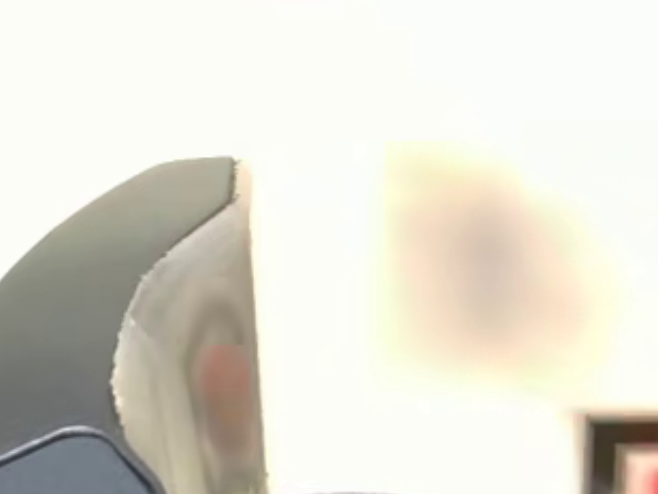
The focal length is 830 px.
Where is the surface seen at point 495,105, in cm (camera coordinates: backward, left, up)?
(-32.4, -6.2, 5.4)

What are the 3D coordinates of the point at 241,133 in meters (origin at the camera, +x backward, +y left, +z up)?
(-0.330, 0.035, 0.045)

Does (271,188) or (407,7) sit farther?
(271,188)

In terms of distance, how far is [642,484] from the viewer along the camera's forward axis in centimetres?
37.6

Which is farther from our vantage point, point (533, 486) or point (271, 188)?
point (533, 486)

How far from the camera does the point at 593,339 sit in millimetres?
354

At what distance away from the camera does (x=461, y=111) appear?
32.5cm

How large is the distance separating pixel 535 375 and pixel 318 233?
110 millimetres

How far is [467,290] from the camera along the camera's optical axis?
349 mm

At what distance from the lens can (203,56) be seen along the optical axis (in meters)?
0.32

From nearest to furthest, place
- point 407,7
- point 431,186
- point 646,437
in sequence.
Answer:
point 407,7 < point 431,186 < point 646,437

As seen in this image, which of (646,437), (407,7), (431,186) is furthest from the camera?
(646,437)

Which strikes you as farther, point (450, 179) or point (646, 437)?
point (646, 437)

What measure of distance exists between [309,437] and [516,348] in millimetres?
98

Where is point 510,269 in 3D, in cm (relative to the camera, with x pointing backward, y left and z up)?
(-34.6, -7.2, -0.9)

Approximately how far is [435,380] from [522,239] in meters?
0.07

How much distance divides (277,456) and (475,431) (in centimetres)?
8.9

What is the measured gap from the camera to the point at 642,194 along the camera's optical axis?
0.33 metres

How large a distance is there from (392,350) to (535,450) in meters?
0.08

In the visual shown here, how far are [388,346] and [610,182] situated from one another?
0.360ft

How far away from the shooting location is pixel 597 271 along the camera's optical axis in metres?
0.34

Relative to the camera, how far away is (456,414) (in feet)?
1.21

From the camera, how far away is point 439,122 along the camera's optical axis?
327 millimetres
